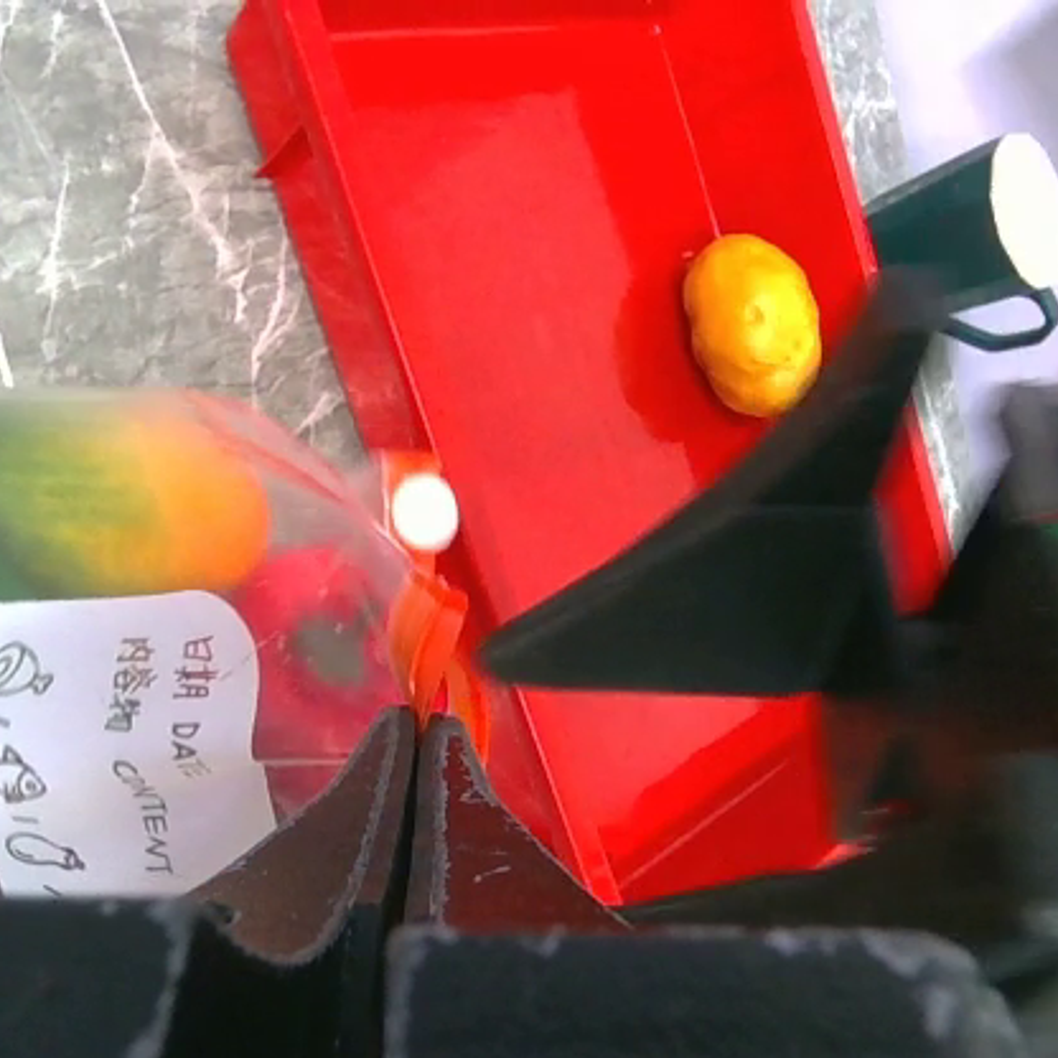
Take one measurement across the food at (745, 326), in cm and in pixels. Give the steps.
Physical size ≈ 6.3 cm
Endpoints: (693, 336), (818, 314)
Apparent size = √((818 - 693)² + (336 - 314)²) = 127 px
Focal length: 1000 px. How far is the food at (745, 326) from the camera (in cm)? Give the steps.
Depth = focal length × physical size / apparent size = 1000 × 6.3 / 127 = 49.6 cm
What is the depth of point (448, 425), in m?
0.348
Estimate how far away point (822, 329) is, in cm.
51.5
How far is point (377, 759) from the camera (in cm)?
12.1
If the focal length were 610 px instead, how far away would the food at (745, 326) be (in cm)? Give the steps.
Depth = focal length × physical size / apparent size = 610 × 6.3 / 127 = 30.3 cm
